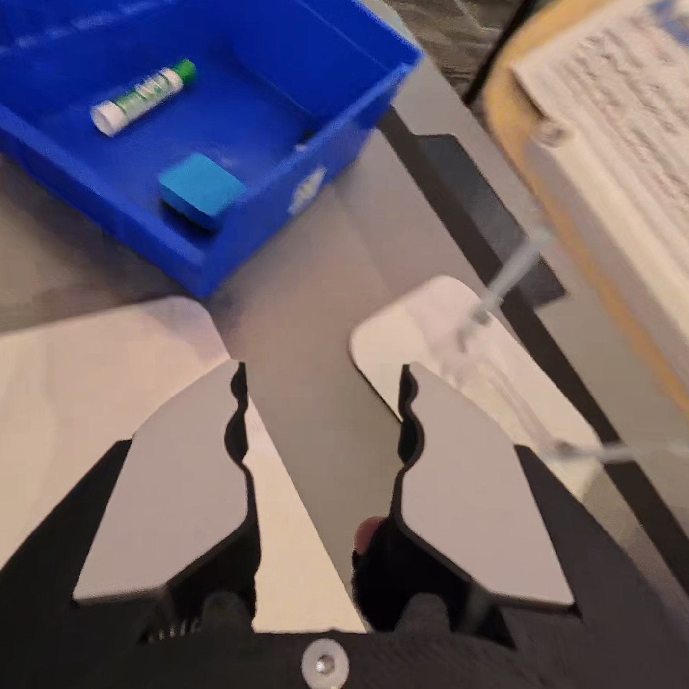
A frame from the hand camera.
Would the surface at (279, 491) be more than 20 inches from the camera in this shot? nope
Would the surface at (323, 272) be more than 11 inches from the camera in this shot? yep
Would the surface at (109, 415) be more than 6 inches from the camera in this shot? yep
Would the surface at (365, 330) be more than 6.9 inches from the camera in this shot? yep
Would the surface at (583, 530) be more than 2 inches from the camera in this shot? yep
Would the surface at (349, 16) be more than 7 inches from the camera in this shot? yep
